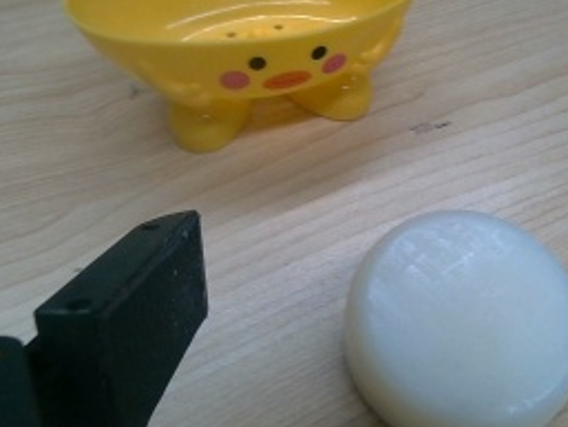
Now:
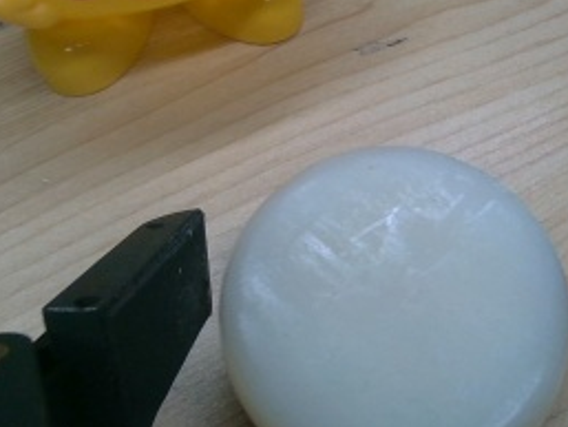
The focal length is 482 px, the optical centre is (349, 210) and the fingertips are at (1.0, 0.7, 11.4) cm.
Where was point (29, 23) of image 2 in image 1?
[192, 104]
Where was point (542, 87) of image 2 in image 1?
[554, 166]
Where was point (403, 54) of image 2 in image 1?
[448, 134]
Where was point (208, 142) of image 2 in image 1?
[304, 195]
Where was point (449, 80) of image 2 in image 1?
[484, 157]
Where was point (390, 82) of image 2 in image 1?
[439, 156]
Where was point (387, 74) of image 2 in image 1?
[437, 149]
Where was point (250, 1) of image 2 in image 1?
[335, 88]
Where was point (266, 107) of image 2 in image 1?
[346, 170]
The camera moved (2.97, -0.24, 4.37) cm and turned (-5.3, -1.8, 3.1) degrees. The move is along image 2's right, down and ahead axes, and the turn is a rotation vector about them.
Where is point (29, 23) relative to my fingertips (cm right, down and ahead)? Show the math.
Same point in image 1: (192, 104)
Lens distortion: small
Without the rotation = (192, 104) rotated by (5.3, 1.8, -3.1) degrees = (198, 66)
Parallax in x = 198 − 29 = 169 px
Pixels from centre = 198 − 349 = -151 px
Depth = (focal length × move right − pixels from centre × move ahead) ÷ parallax = (482 × 2.97 − (-151) × 4.37) ÷ 169 = (1431.54 − (-659.87)) ÷ 169 = 2091.41 ÷ 169 = 12.4 cm
Right of the camera = (x − centre x) × depth ÷ focal length = (29 − 349) × 12.4 ÷ 482 = -8.2 cm
Down from the camera = (y − centre y) × depth ÷ focal length = (23 − 210) × 12.4 ÷ 482 = -4.8 cm
Offset = (right, down, depth) − fingertips = (-8.2, -4.8, 12.4) − (1.0, 0.7, 11.4) = (-9.2, -5.5, 1.0) cm
Between the fingers? no
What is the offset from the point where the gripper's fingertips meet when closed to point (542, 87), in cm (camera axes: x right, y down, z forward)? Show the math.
Same point in image 1: (554, 166)
Lens distortion: small
Without the rotation = (554, 166) rotated by (5.3, 1.8, -3.1) degrees = (571, 108)
Parallax in x = 571 − 542 = 29 px
Pixels from centre = 571 − 349 = 222 px
Depth = (focal length × move right − pixels from centre × move ahead) ÷ parallax = (482 × 2.97 − 222 × 4.37) ÷ 29 = (1431.54 − 970.14) ÷ 29 = 461.4 ÷ 29 = 15.9 cm
Right of the camera = (x − centre x) × depth ÷ focal length = (542 − 349) × 15.9 ÷ 482 = 6.4 cm
Down from the camera = (y − centre y) × depth ÷ focal length = (87 − 210) × 15.9 ÷ 482 = -4.1 cm
Offset = (right, down, depth) − fingertips = (6.4, -4.1, 15.9) − (1.0, 0.7, 11.4) = (5.4, -4.8, 4.5) cm
Between the fingers? no
